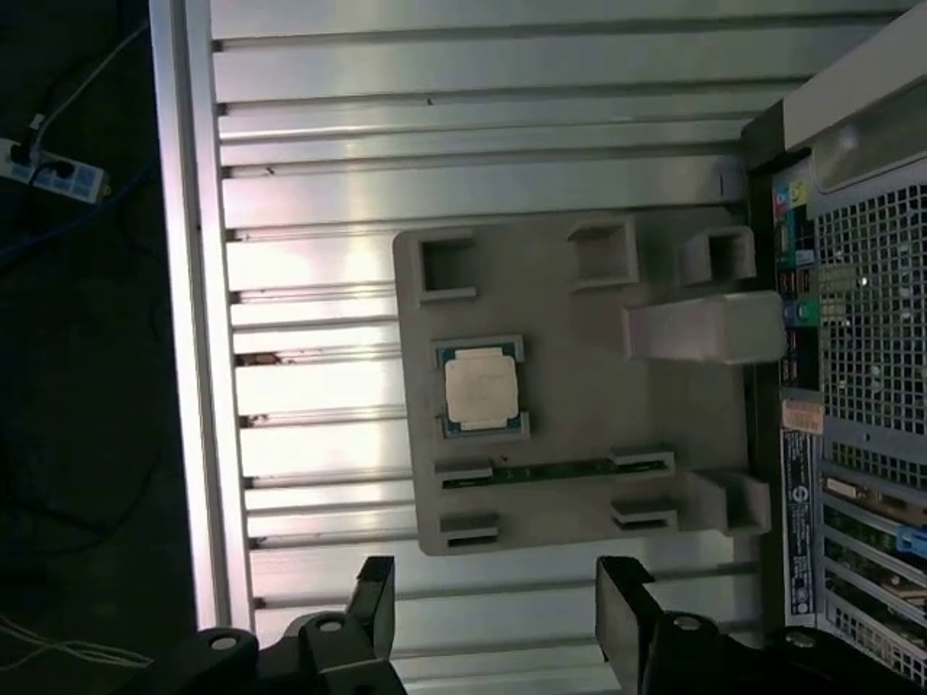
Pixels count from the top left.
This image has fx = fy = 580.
What's the depth of the grey tray at (580, 413) in this frame? Measure in centimeters.
36.6

At what distance from the camera does the cpu at (481, 388) appear? Measure in centimeters.
34.8

Judging from the image, how far is the cpu at (481, 388) from the grey tray at (580, 413)? Measure in centimeters.
6.8

Please work out how wide the grey tray at (580, 413) is. Measure in centimeters.
22.6

